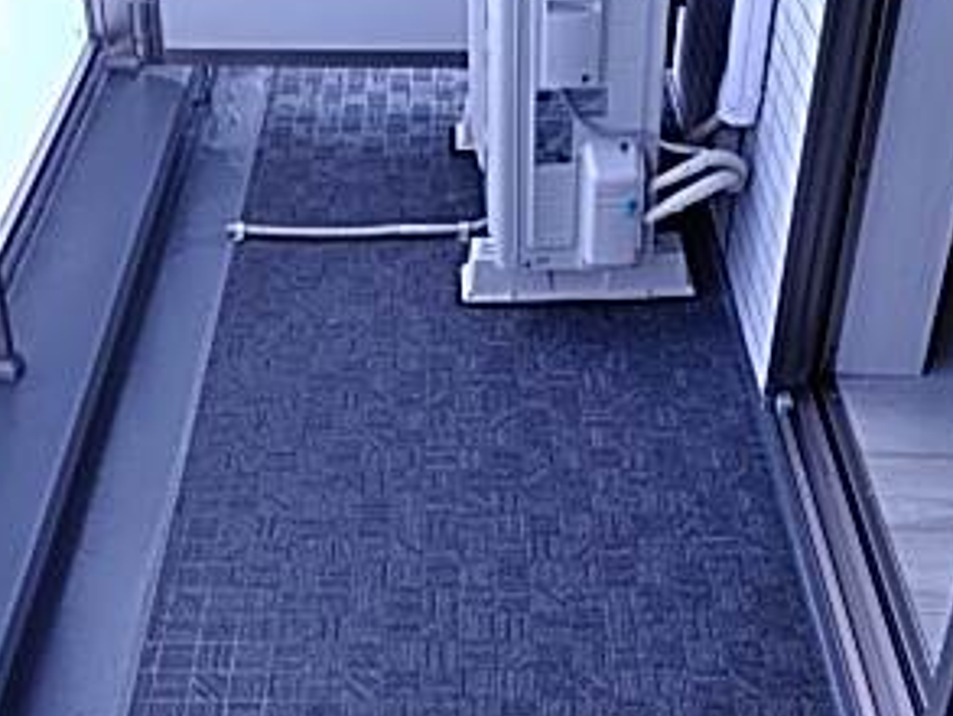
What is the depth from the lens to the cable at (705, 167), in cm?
254.9
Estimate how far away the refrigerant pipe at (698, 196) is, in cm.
260.5
